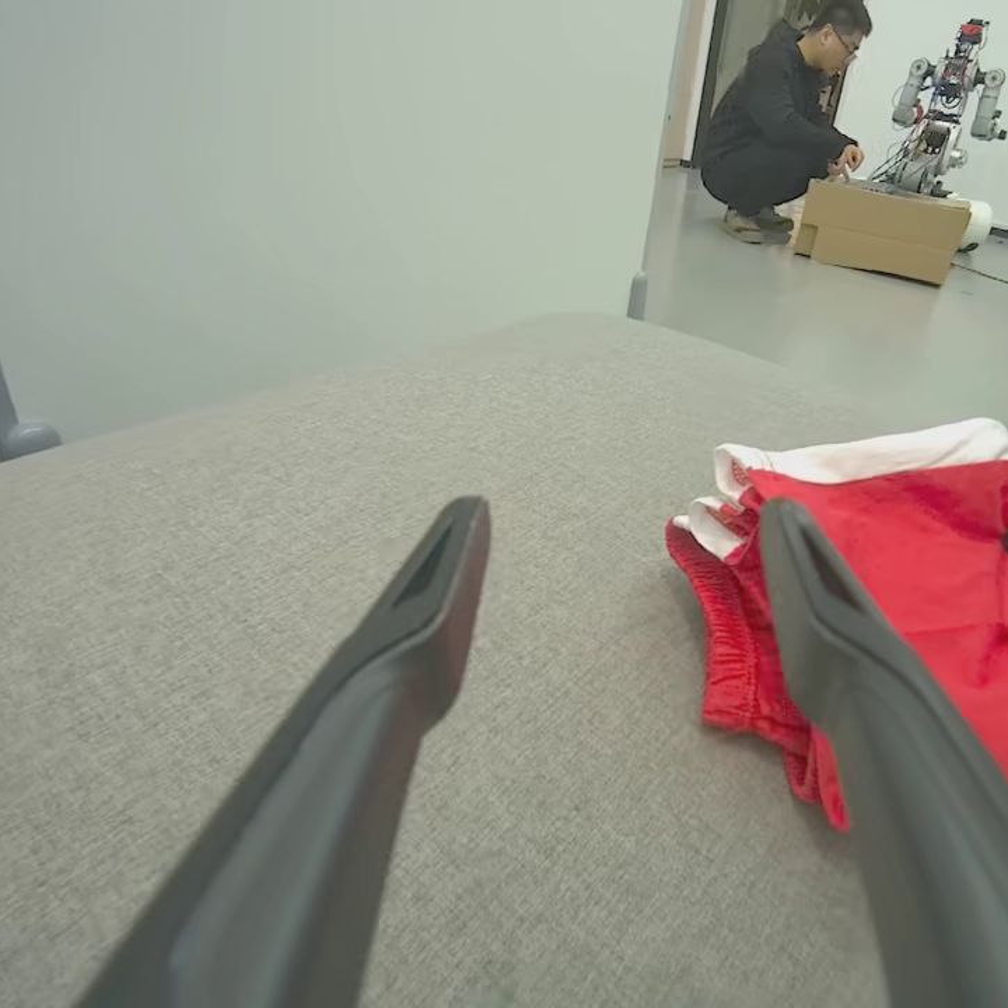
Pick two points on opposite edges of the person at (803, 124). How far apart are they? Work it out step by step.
Physical span ≈ 60.4 cm
Opposite edges: (743, 66), (852, 171)
Apparent span = √((852 − 743)² + (171 − 66)²) = 151 px
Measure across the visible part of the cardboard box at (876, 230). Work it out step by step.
Physical span ≈ 58.4 cm
Opposite edges: (802, 216), (957, 247)
Apparent span = √((957 − 802)² + (247 − 216)²) = 158 px
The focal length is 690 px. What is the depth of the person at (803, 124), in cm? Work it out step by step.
Distance = focal length × physical span ÷ apparent span = 690 × 60.4 ÷ 151 = 276.0 cm
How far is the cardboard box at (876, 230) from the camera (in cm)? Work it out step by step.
Distance = focal length × physical span ÷ apparent span = 690 × 58.4 ÷ 158 = 255.0 cm
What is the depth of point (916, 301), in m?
2.380
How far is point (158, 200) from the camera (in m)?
0.602
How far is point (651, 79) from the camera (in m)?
1.065
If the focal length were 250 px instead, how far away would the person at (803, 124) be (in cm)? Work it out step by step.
Distance = focal length × physical span ÷ apparent span = 250 × 60.4 ÷ 151 = 100.0 cm
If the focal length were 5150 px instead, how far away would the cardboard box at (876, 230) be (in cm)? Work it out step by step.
Distance = focal length × physical span ÷ apparent span = 5150 × 58.4 ÷ 158 = 1903.5 cm
